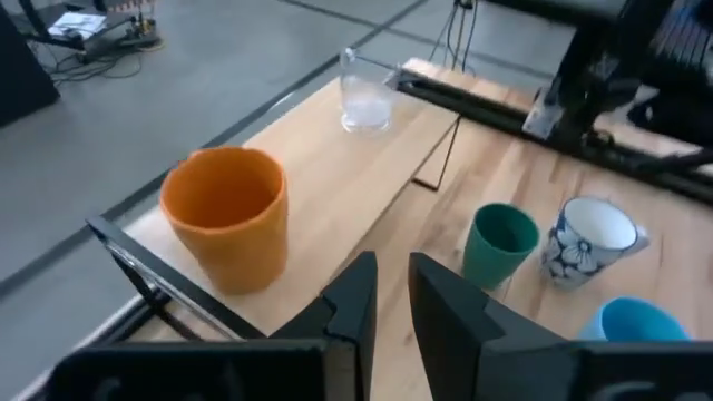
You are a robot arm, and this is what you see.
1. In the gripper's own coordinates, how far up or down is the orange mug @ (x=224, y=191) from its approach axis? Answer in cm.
down: 3.8 cm
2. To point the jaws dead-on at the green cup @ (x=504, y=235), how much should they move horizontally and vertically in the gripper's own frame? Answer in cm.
right: 17.9 cm, down: 14.5 cm
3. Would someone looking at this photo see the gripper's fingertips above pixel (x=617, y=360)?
yes
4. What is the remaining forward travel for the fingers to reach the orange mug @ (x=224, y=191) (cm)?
19.3 cm
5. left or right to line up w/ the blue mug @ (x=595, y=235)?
right
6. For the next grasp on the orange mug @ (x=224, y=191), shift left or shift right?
left
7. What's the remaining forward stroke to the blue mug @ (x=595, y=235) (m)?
0.302 m
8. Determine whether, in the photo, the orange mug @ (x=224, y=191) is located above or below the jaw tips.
above
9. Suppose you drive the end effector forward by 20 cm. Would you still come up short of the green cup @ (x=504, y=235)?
yes
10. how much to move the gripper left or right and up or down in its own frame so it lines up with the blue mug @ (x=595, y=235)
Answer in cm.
right: 27.6 cm, down: 12.9 cm
